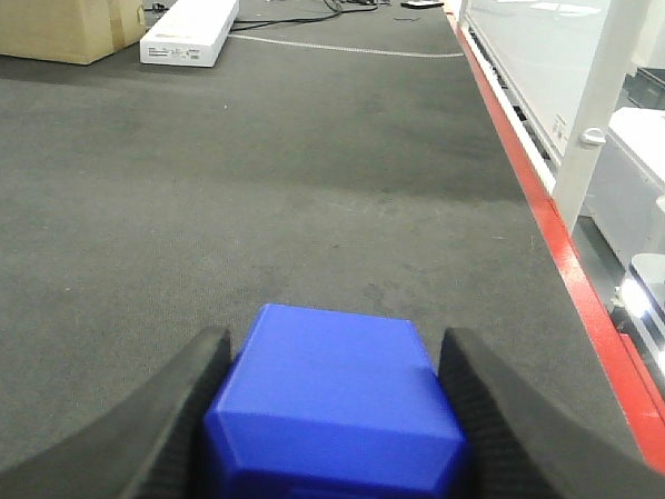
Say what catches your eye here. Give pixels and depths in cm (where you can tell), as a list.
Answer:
- clear panel (539,39)
- conveyor (262,182): 69.0 cm
- cardboard box (50,20): 99.9 cm
- flat white box (191,29): 114.3 cm
- white side rail (506,88): 106.9 cm

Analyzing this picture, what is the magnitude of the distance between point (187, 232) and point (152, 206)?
73mm

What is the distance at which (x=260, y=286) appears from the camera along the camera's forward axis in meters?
0.514

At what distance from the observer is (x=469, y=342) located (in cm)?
11.2

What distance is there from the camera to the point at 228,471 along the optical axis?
84 millimetres

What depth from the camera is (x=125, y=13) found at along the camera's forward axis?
113.5 centimetres

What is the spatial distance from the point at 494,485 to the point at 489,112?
3.143ft

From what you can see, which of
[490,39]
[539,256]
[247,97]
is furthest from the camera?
[490,39]

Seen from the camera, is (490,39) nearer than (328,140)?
No

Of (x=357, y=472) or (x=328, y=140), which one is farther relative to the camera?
(x=328, y=140)

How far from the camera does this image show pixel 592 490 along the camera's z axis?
2.66 inches

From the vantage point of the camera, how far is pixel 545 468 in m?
0.071

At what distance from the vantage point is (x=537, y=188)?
28.66 inches

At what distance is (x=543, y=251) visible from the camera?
59.3cm

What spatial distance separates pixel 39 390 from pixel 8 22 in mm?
890

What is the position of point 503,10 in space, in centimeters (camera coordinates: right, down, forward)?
(36.7, -51.5, 117.5)

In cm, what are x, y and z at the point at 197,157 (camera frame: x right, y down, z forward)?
(-18.1, -12.4, 73.8)

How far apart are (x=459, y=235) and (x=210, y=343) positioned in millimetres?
530
